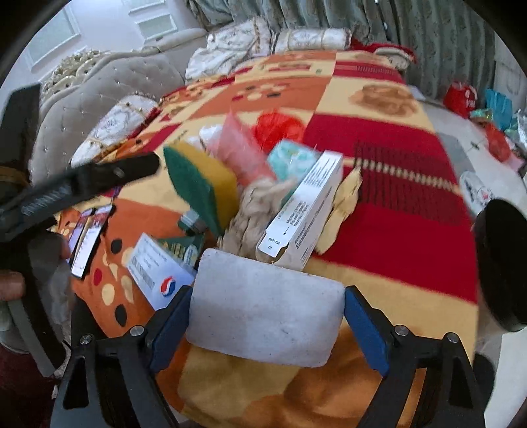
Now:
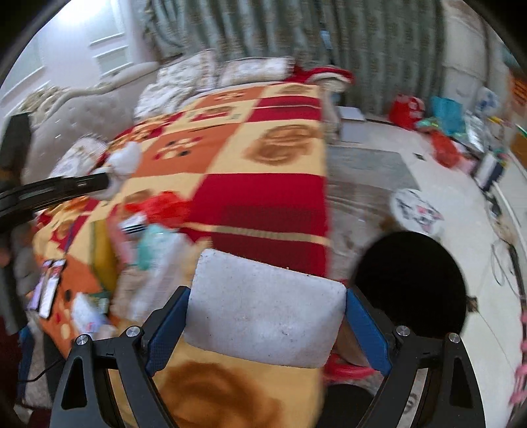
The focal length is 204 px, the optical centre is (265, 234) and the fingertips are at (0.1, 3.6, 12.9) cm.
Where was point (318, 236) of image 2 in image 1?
[455, 185]
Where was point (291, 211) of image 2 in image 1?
[424, 159]
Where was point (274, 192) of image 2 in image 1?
[401, 138]
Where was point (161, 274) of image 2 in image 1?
[321, 194]
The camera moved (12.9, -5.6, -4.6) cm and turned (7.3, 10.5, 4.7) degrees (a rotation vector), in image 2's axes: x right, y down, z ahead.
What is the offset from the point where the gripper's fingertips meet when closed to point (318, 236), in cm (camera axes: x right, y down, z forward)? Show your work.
Same point in image 1: (455, 185)
Lens distortion: too large to triangulate
Depth by eye ≈ 25.9 cm
Right of the camera ≈ 6.9 cm
Down from the camera ≈ 0.2 cm
From the fingertips = (right, down, depth) - fingertips = (6.9, 0.2, 25.9) - (0.1, 3.6, 12.9) = (6.8, -3.4, 13.0) cm
Is that point where the fingertips would close? no
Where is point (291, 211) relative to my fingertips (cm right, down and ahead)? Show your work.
Same point in image 1: (424, 159)
Lens distortion: too large to triangulate
Depth by eye ≈ 29.1 cm
Right of the camera = (x - centre x) × depth / focal length = (291 - 265) × 29.1 / 204 = 3.7 cm
Down from the camera = (y - centre y) × depth / focal length = (211 - 234) × 29.1 / 204 = -3.3 cm
From the fingertips = (right, down, depth) - fingertips = (3.7, -3.3, 29.1) - (0.1, 3.6, 12.9) = (3.6, -6.9, 16.2) cm
Is that point where the fingertips would close? no
